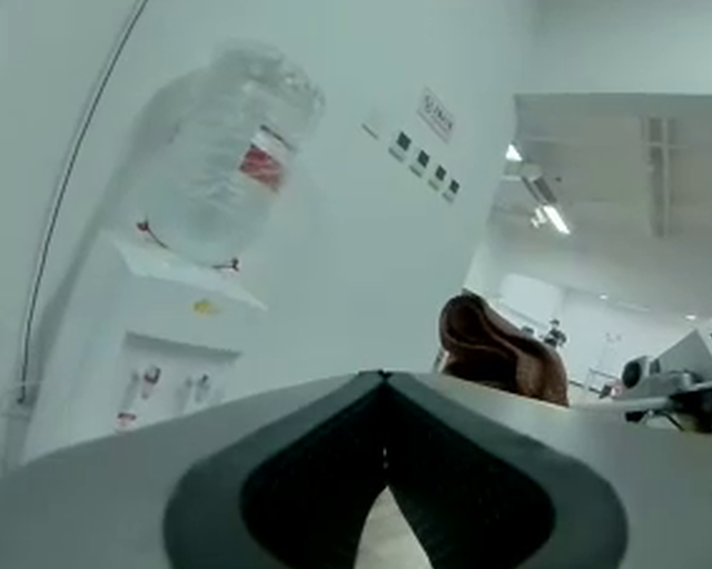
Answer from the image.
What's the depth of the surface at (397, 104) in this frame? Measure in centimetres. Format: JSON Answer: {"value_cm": 118.7}
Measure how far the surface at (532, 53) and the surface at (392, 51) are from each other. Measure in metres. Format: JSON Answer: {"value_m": 1.153}
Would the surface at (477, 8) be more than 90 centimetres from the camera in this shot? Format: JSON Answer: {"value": true}
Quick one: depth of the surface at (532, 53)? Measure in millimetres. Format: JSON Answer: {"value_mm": 1692}
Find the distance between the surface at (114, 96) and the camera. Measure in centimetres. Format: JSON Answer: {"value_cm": 65.5}
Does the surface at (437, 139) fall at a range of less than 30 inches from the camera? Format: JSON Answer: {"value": false}
